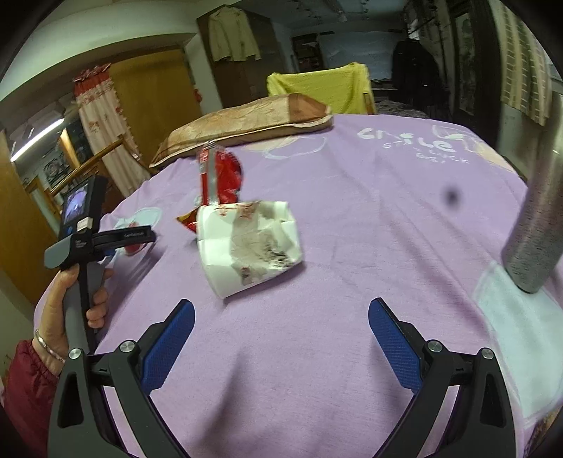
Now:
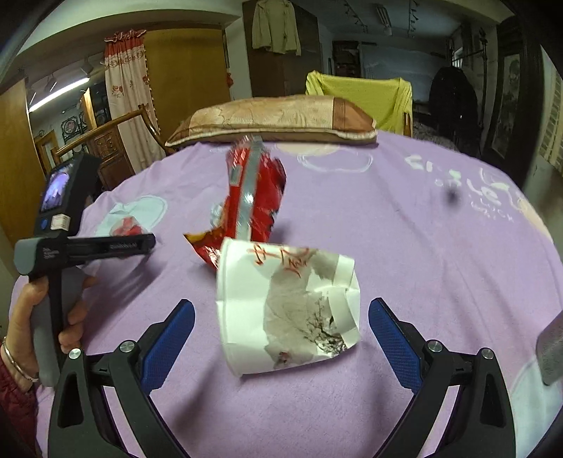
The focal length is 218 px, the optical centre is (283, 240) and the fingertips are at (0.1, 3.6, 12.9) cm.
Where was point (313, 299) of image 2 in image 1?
[263, 233]
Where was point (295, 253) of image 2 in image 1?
[245, 204]
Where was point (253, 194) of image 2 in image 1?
[215, 176]
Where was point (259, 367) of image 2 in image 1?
[233, 287]
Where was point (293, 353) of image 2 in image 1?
[252, 267]
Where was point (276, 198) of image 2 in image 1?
[237, 181]
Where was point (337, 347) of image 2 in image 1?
[284, 262]
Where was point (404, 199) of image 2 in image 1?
[351, 163]
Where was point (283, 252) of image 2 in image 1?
[237, 205]
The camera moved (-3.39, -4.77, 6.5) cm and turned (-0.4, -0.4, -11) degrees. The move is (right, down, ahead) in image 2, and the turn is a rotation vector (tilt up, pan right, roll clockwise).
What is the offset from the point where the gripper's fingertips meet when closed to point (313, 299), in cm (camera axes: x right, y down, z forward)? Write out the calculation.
In image 1: (263, 233)
Lens distortion: small
With the camera's turn undone = (263, 233) rotated by (0.4, 0.4, 11) degrees = (266, 228)
Parallax in y = 228 − 299 = -71 px
Pixels from centre = 228 − 240 = -12 px
Depth = (focal length × move down − pixels from centre × move ahead) ÷ parallax = (218 × (-4.77) − (-12) × 6.5) ÷ (-71) = (-1039.86 − (-78)) ÷ (-71) = -961.86 ÷ (-71) = 13.5 cm
Right of the camera ≈ 2.0 cm
Down from the camera ≈ 3.8 cm
Offset = (right, down, depth) − fingertips = (2.0, 3.8, 13.5) − (0.1, 3.6, 12.9) = (1.9, 0.2, 0.6) cm
Would the fingertips close on that exact spot? maybe
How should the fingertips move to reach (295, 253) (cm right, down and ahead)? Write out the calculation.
In image 1: (245, 204)
Lens distortion: small
With the camera's turn undone = (245, 204) rotated by (0.4, 0.4, 11) degrees = (254, 196)
Parallax in y = 196 − 253 = -57 px
Pixels from centre = 196 − 240 = -44 px
Depth = (focal length × move down − pixels from centre × move ahead) ÷ parallax = (218 × (-4.77) − (-44) × 6.5) ÷ (-57) = (-1039.86 − (-286)) ÷ (-57) = -753.86 ÷ (-57) = 13.2 cm
Right of the camera = (x − centre x) × depth ÷ focal length = (295 − 283) × 13.2 ÷ 218 = 0.7 cm
Down from the camera = (y − centre y) × depth ÷ focal length = (253 − 240) × 13.2 ÷ 218 = 0.8 cm
Offset = (right, down, depth) − fingertips = (0.7, 0.8, 13.2) − (0.1, 3.6, 12.9) = (0.6, -2.8, 0.3) cm
Would the fingertips close on that exact spot? no
